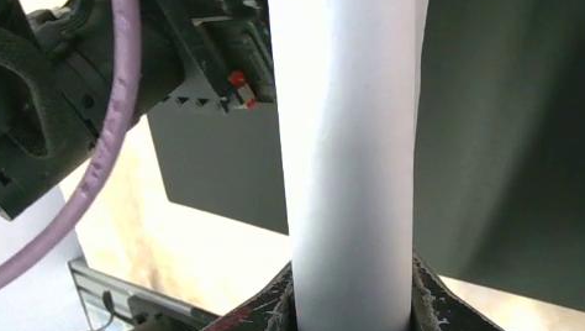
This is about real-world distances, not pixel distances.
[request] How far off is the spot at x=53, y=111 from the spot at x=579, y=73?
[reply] 0.230 meters
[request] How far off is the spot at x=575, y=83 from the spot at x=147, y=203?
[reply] 0.492 meters
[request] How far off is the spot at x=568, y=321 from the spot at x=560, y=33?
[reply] 0.157 meters
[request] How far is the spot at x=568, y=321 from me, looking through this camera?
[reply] 0.276 meters
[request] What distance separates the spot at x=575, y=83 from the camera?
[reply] 0.237 meters
